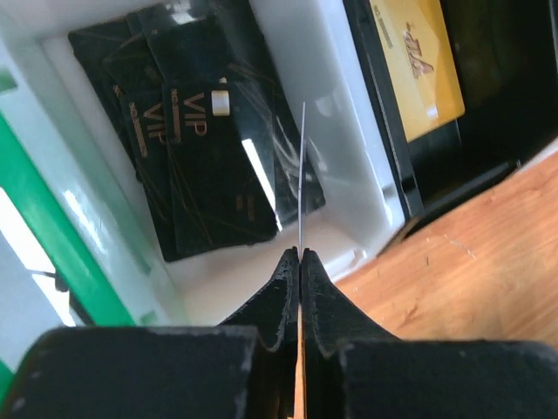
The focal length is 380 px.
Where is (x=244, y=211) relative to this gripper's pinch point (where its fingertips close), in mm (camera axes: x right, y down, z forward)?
(-27, -18, 56)

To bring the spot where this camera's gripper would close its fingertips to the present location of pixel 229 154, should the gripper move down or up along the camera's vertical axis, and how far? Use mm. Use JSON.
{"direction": "up", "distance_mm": 47}

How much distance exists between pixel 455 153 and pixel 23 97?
0.24m

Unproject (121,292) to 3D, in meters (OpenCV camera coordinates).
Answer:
(-0.055, 0.029, 0.136)

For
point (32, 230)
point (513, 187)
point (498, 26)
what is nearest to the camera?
point (32, 230)

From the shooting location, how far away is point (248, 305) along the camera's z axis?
0.09 metres

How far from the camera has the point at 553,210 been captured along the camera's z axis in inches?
12.61

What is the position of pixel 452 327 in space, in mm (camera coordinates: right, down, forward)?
(146, 100, 306)

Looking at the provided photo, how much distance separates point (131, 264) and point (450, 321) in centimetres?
26.9

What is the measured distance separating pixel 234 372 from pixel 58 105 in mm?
145

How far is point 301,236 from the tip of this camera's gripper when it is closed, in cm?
6.2

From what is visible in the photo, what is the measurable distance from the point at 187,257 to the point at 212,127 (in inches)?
2.66

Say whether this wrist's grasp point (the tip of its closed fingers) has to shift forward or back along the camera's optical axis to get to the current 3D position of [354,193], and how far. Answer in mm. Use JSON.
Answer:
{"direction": "forward", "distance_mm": 36}

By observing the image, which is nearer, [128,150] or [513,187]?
[128,150]

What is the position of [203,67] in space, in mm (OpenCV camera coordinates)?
(-36, -69, 186)

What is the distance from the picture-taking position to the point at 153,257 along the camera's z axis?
0.613ft

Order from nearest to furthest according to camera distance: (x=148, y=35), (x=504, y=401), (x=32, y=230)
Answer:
(x=504, y=401)
(x=32, y=230)
(x=148, y=35)

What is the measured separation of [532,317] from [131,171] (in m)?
0.37

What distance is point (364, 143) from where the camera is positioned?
158 millimetres

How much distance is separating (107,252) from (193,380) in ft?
0.37

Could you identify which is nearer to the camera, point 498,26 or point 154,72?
point 154,72

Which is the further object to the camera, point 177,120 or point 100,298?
point 177,120

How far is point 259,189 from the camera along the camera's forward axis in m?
0.21

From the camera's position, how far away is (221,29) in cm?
18.5

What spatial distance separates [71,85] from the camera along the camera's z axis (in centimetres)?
17.5

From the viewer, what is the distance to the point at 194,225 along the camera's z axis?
0.20 m

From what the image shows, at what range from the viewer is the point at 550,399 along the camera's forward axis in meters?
0.03
